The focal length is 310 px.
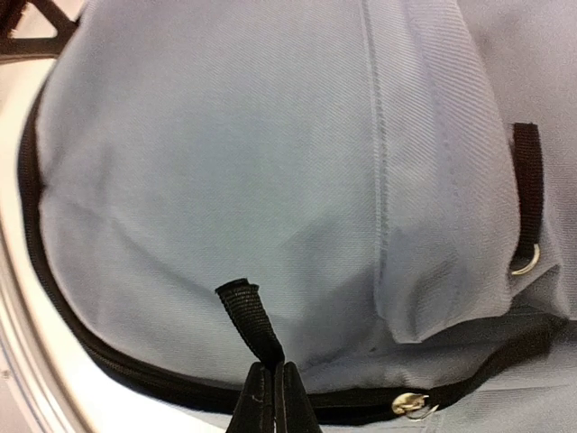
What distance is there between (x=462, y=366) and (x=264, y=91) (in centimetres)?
14.0

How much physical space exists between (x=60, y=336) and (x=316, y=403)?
21.3 cm

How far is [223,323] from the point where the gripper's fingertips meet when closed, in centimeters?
3.9

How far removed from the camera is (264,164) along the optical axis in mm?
132

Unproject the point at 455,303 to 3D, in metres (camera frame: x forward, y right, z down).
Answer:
(0.080, 0.052, 0.026)

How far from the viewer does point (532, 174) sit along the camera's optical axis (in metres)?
0.080

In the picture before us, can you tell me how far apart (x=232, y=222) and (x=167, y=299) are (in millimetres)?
45

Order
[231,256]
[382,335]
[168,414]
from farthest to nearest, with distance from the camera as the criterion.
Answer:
1. [168,414]
2. [231,256]
3. [382,335]

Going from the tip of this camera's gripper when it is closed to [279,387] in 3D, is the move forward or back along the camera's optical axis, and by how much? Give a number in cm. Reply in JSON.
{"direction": "back", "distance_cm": 1.9}

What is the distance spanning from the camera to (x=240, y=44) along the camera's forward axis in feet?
0.449

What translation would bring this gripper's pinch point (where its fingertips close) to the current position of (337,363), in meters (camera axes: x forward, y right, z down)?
(0.014, 0.019, 0.005)

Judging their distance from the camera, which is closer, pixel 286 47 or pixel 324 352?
pixel 324 352

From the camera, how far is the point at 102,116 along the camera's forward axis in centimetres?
15.0

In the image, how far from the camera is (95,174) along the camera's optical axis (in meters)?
0.148

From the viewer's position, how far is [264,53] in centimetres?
13.4

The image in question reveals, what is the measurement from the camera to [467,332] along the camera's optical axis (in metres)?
0.093

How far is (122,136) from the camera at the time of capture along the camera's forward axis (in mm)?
148

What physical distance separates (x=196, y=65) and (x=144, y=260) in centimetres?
10.0

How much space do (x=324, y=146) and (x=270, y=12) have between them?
0.254 ft

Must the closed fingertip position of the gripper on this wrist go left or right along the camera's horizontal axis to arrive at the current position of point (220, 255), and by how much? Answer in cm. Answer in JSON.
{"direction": "left", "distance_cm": 2.8}

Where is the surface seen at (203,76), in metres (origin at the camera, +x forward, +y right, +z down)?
(0.142, -0.040, -0.071)

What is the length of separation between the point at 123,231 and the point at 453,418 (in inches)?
6.61

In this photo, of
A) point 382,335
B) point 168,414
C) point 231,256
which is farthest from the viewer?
point 168,414

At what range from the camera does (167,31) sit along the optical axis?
14.3 centimetres

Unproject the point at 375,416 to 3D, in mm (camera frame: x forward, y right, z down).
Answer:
(95, 34, 73)

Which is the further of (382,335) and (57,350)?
(57,350)

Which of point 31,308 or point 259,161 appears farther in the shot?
point 31,308
